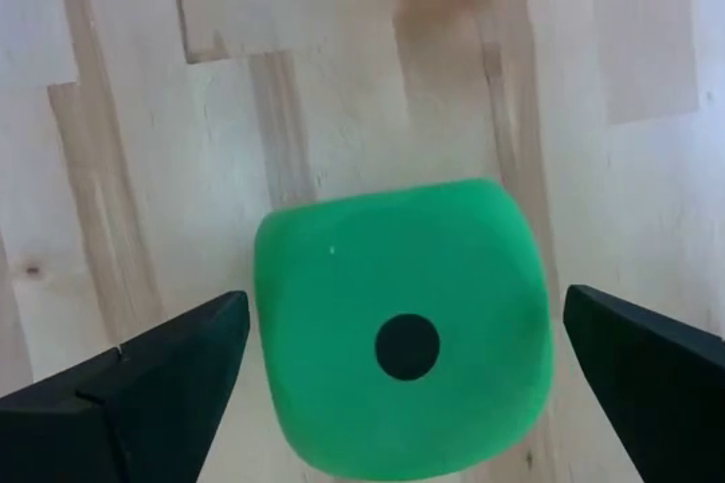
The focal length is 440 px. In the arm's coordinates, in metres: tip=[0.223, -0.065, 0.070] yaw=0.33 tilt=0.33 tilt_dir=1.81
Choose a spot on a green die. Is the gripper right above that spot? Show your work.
Green die: at (402, 293)
Going straight down, the gripper lands at: (417, 314)
Error right in the picture: about -0.004 m
Error up in the picture: about 0.004 m
Picture right, in the arm's axes = (cos(yaw), sin(yaw)) = (cos(0.33), sin(0.33)) = (0.946, 0.324)
Picture up, in the arm's axes = (-sin(yaw), cos(yaw)) = (-0.324, 0.946)
Move = error right * picture right + error up * picture up = -0.004 * (0.946, 0.324) + 0.004 * (-0.324, 0.946) = (-0.005, 0.002) m
Target = tip + move = (0.223, -0.065) + (-0.005, 0.002) = (0.218, -0.063) m
Distance to move = sqrt((-0.005)^2 + 0.002^2) = 0.005 m
Lined up (within 0.02 m)? 0.005 < 0.02, so yes
